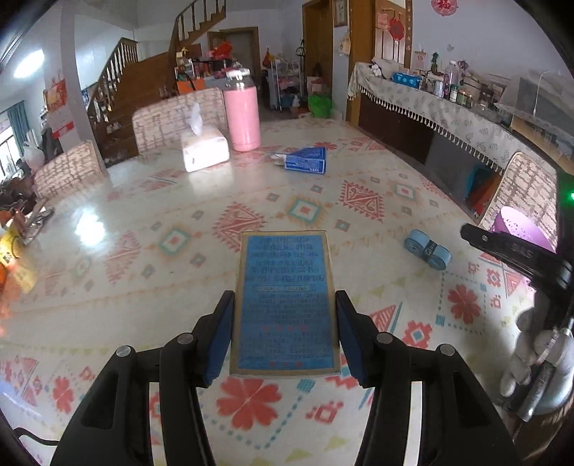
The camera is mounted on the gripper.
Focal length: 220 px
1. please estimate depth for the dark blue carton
36.8 cm
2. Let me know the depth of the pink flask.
39.9 cm
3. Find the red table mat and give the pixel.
no red table mat in this image
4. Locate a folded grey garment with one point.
no folded grey garment in view
